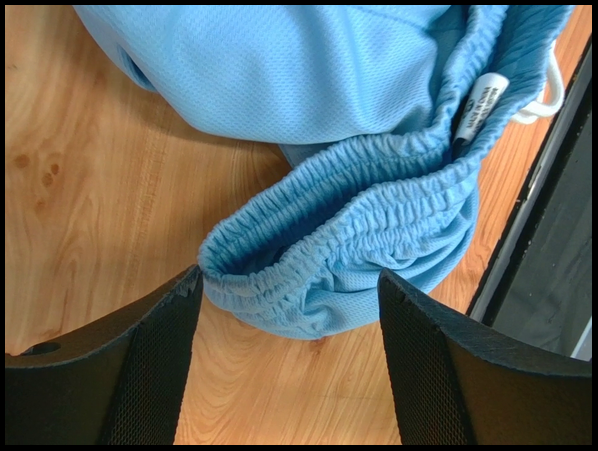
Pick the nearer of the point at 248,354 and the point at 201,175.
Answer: The point at 201,175 is nearer.
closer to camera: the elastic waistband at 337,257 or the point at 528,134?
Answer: The elastic waistband at 337,257 is closer to the camera.
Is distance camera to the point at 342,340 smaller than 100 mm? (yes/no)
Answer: no
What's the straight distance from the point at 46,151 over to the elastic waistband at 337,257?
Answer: It comes to 124 mm.
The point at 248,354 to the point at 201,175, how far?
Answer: Straight line: 106 mm.
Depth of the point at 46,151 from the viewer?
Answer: 155 mm or so.
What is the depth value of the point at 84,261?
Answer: 173 mm.
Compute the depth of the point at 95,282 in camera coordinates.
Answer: Its depth is about 178 mm.
